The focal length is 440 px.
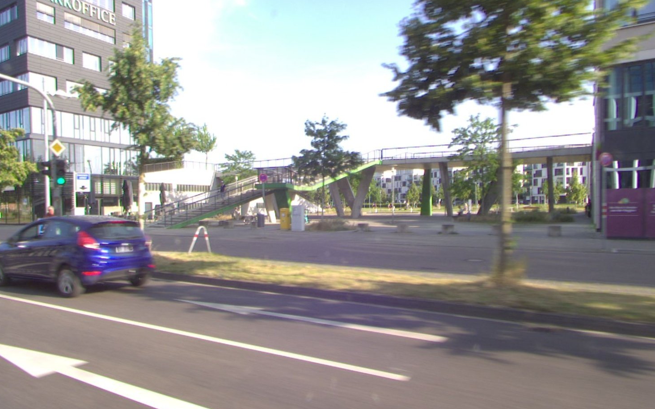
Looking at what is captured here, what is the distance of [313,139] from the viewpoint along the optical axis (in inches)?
1175

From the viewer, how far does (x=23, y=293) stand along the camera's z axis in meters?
8.22

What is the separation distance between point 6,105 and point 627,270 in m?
51.8

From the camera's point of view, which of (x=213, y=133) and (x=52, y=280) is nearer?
(x=52, y=280)

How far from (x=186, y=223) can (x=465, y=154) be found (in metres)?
24.3

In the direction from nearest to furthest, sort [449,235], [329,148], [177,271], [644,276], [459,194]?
[177,271], [644,276], [449,235], [329,148], [459,194]

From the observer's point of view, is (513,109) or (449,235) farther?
(449,235)

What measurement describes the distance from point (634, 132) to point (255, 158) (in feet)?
133

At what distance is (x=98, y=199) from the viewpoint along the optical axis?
4658 centimetres

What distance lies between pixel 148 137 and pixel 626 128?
17909 mm

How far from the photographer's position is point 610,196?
717 inches

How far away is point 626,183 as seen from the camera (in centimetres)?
1797

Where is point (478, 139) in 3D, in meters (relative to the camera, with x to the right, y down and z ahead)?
(13.54, -5.60, 40.17)

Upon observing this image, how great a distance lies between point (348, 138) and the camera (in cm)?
2952

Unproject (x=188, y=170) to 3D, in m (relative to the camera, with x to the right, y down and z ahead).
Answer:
(-18.40, -4.31, 57.25)

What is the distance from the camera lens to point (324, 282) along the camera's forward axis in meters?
8.43

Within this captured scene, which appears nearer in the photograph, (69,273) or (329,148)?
(69,273)

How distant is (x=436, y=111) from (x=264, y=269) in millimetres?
5087

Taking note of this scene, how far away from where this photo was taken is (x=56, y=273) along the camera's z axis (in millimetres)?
7970

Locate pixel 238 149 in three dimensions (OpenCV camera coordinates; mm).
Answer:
(-10637, -6263, 52268)

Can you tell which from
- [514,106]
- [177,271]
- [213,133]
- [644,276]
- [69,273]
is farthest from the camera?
[213,133]

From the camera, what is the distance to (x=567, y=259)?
13.7m

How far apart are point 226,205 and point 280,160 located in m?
21.8
